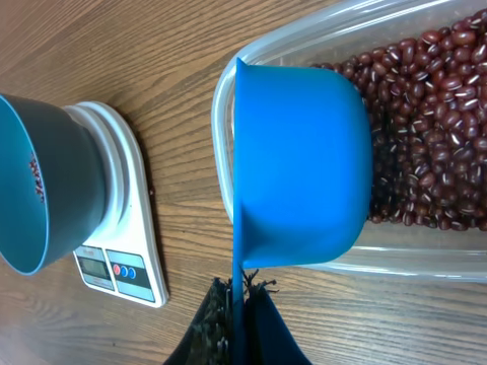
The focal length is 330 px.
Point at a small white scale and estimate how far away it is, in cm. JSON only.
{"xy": [118, 258], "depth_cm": 35.8}
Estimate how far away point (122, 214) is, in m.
0.331
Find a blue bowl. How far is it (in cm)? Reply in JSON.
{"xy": [31, 239], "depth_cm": 35.0}
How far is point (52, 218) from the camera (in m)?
0.255
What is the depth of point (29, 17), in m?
0.429
